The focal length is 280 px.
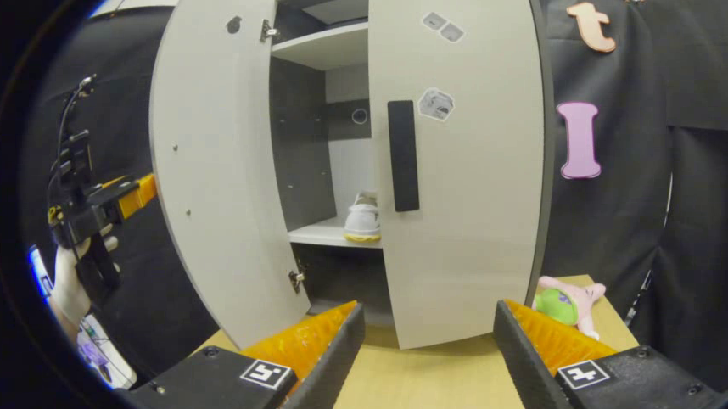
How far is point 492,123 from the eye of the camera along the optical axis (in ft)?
1.055

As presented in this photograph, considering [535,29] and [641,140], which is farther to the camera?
[641,140]

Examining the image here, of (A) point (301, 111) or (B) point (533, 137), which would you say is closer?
(B) point (533, 137)

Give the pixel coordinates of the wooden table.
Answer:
(422, 407)

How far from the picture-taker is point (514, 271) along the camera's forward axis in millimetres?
385

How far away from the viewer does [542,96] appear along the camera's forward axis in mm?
301

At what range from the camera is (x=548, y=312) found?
56.7 centimetres

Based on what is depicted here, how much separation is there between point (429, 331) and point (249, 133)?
20.44 inches

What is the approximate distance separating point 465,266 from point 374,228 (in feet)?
0.610

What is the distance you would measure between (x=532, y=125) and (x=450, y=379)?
578mm

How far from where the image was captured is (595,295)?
0.553 metres

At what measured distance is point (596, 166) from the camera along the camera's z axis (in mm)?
714

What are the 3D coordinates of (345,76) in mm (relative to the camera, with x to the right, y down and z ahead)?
(-70, -405, 691)

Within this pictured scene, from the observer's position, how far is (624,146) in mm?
630

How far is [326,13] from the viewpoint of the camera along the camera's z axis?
56.3 centimetres

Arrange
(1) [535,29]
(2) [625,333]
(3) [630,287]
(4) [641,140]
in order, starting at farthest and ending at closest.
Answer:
(3) [630,287]
(4) [641,140]
(2) [625,333]
(1) [535,29]

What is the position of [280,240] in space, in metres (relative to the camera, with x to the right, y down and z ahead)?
(-0.175, 0.082, 0.537)

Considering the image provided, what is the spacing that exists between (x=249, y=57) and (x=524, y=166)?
0.534 metres
